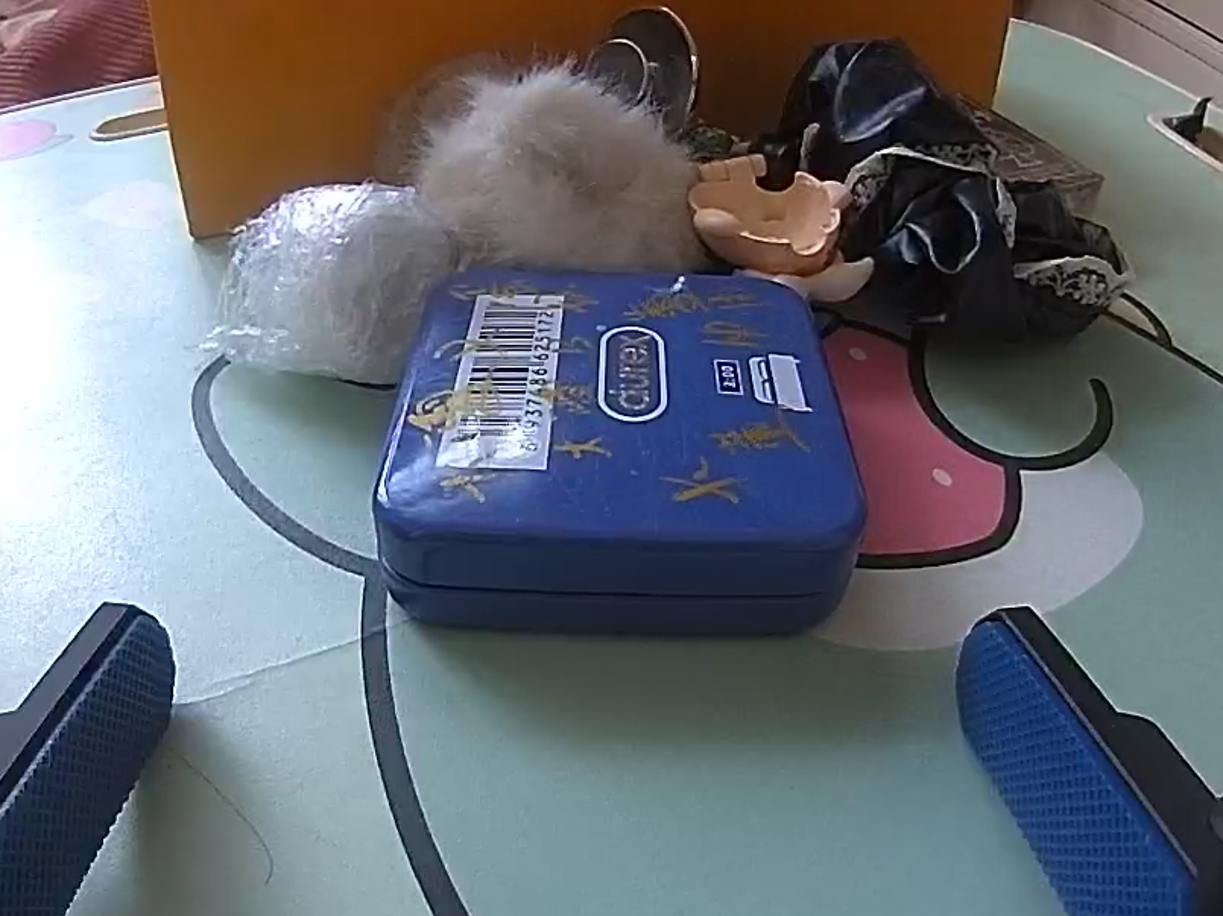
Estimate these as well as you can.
<question>Any idea how wide the blue tin is?</question>
<answer>6.4 centimeters</answer>
<question>I'm trying to figure out if the orange box seen at [300, 6] or the blue tin is closer to the camera. Which?</question>
<answer>the blue tin</answer>
